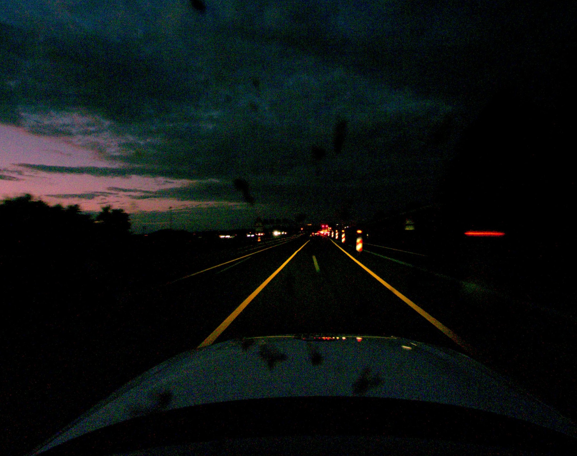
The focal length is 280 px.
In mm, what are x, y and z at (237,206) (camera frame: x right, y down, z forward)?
(-4986, -2120, 27681)

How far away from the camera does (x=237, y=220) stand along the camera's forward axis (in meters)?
27.8

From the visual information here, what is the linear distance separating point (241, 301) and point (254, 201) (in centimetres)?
2256

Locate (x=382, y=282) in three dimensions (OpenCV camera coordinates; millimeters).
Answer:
(2672, 1525, 7612)

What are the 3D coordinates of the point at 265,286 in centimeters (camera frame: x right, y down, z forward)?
(-62, 158, 760)

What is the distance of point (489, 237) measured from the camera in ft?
56.1

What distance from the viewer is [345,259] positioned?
13911 mm

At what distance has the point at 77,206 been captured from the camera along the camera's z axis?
59.7 metres

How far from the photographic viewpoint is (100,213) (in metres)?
60.6

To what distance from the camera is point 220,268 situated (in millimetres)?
11732

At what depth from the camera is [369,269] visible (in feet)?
33.2

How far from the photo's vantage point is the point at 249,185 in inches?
1098

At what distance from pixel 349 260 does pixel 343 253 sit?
4.68 meters

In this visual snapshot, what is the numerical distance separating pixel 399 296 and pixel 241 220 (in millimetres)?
23051

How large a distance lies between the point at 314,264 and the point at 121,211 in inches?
2374

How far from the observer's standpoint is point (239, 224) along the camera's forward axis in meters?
27.9
